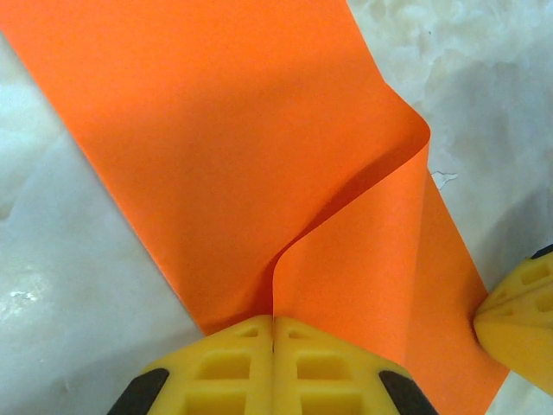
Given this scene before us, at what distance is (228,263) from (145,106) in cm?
4.6

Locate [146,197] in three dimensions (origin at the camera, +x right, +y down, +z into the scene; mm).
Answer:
(-31, -3, 86)

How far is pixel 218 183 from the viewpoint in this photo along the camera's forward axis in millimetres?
94

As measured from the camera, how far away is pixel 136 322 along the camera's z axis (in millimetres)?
83

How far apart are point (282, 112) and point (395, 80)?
51 millimetres

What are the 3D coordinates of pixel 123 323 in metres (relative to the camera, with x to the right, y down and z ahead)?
(-0.035, 0.027, 0.082)

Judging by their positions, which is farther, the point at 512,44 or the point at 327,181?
the point at 512,44

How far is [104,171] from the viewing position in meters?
0.082

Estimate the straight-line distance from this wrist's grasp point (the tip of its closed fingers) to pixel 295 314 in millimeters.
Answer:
9

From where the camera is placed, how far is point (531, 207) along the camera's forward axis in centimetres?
15.5

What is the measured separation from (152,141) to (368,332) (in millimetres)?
86

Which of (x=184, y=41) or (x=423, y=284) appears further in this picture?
(x=423, y=284)

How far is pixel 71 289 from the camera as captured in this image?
7.8 cm

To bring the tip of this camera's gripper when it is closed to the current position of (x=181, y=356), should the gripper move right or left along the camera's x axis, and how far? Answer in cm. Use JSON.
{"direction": "left", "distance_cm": 1.9}

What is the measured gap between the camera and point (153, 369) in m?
0.065

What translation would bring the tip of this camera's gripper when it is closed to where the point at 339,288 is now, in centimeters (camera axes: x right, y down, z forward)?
(2.0, -1.0, 1.2)

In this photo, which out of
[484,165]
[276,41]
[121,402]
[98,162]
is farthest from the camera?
[484,165]

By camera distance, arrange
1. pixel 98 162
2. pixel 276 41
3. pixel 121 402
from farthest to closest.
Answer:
pixel 276 41
pixel 98 162
pixel 121 402

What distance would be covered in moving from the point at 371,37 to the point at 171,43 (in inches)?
2.87

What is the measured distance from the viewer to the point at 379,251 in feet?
0.365

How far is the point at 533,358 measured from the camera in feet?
0.361

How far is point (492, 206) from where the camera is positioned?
144 millimetres

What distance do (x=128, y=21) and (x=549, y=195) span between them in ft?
0.627

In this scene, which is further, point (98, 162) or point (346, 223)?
point (346, 223)

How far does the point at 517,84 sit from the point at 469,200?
6.8 centimetres

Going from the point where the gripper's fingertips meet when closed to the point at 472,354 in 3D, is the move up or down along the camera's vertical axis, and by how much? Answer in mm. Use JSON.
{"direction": "down", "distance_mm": 22}

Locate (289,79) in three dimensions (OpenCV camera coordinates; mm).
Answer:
(6, -41, 106)
